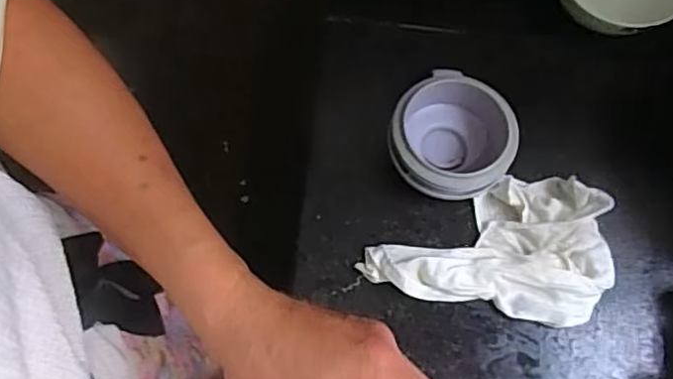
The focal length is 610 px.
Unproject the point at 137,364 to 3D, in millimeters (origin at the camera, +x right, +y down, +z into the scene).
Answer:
(-131, 114, 401)

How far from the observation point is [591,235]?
1.879 ft

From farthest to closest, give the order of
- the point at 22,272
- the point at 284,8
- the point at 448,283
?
1. the point at 284,8
2. the point at 448,283
3. the point at 22,272

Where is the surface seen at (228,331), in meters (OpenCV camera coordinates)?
(-0.053, 0.069, 0.300)

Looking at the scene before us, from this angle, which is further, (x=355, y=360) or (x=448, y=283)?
(x=448, y=283)

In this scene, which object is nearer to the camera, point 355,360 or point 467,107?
point 355,360

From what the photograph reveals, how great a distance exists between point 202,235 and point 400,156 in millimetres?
298

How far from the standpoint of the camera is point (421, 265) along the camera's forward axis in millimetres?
575

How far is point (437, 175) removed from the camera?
1.834 ft

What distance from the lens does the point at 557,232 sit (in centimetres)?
57.4

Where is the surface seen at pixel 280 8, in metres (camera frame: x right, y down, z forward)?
(-0.142, -0.460, 1.520)

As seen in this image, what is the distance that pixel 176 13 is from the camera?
1543 millimetres

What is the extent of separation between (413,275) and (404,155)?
11.0cm

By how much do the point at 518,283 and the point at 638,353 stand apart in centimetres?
12.1

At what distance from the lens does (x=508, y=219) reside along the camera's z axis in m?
0.60

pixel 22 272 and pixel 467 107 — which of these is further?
pixel 467 107

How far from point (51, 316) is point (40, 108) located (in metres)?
0.11

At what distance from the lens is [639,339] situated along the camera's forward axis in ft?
1.88

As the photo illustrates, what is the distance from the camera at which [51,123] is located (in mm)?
303

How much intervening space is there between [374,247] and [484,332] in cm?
12.4

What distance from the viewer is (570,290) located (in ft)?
1.84

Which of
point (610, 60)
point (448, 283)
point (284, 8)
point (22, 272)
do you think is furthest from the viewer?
point (284, 8)

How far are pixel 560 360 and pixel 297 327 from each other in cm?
35.2
